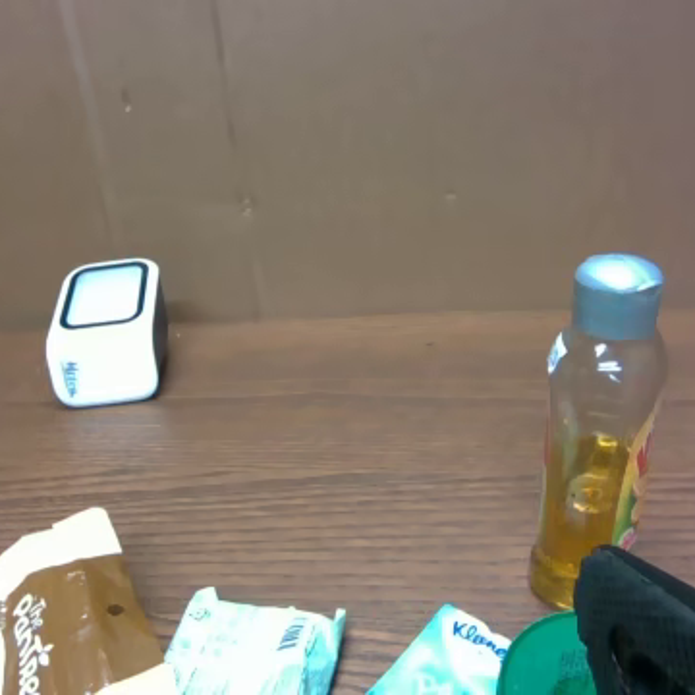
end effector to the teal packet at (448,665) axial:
100 mm
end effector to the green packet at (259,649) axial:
120 mm
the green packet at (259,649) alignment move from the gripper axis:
left 9 mm; down 162 mm
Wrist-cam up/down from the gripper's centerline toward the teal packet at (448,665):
down
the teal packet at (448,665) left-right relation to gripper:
right
